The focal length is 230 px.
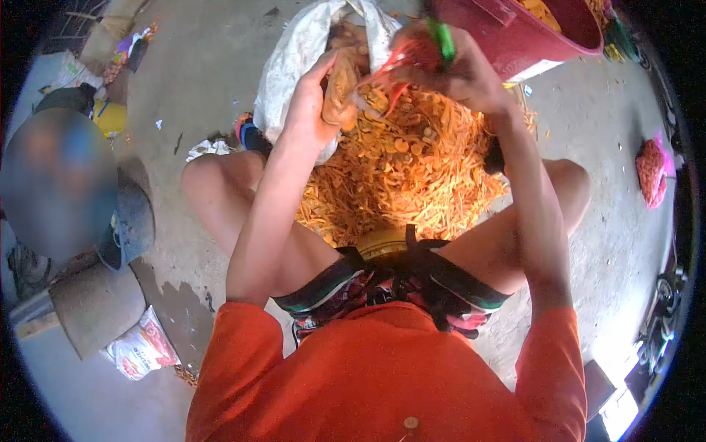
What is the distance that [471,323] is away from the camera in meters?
0.353

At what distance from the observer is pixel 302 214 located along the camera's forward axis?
0.790 meters

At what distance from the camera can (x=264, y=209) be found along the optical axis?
0.269m

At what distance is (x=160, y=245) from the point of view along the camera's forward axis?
3.300ft

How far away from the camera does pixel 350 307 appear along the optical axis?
39.5 cm

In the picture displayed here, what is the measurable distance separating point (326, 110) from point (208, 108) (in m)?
0.930

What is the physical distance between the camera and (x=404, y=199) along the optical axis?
0.595 meters

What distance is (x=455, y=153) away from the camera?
0.502 metres

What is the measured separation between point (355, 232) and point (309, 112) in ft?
1.803

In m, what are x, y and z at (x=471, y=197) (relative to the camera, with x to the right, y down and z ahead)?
(0.429, -0.081, 0.679)

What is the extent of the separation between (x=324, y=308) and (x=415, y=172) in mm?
384

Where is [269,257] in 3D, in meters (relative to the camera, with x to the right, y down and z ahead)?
(-0.102, 0.049, 0.296)

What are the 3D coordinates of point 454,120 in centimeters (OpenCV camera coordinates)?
(25.5, -23.4, 44.7)

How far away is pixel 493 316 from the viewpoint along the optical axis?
0.791m

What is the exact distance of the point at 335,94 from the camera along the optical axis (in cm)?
24.1
